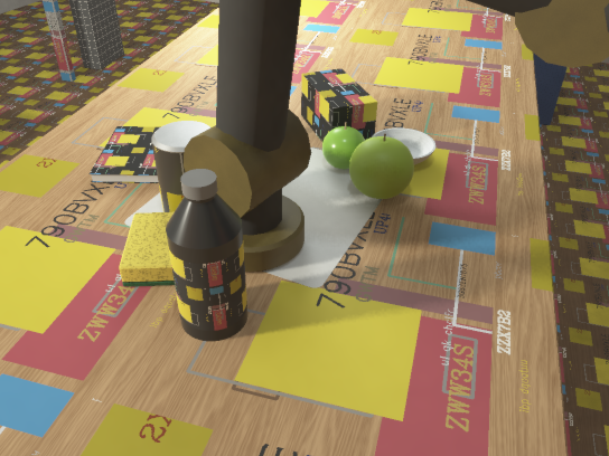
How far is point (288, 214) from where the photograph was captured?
0.675 metres

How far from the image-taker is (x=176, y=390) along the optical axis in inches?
20.23

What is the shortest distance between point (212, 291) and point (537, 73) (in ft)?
7.317

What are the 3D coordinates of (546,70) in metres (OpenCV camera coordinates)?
(0.972, -0.632, 2.367)

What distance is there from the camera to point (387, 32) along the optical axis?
4.280 ft

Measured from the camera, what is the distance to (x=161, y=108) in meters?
0.980

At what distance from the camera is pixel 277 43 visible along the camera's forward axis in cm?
50.8

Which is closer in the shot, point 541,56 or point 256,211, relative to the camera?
point 541,56

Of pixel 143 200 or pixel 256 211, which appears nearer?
pixel 256 211

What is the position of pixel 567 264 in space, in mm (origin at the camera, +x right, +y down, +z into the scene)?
(785, 109, 1753)

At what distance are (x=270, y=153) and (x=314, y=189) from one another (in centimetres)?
20.5

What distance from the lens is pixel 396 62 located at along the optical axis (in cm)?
116.3

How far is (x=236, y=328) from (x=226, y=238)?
0.111 m

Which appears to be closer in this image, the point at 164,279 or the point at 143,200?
the point at 164,279

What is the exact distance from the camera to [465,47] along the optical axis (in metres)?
1.234

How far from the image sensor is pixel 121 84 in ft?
3.481

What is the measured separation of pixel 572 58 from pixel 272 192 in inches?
11.85
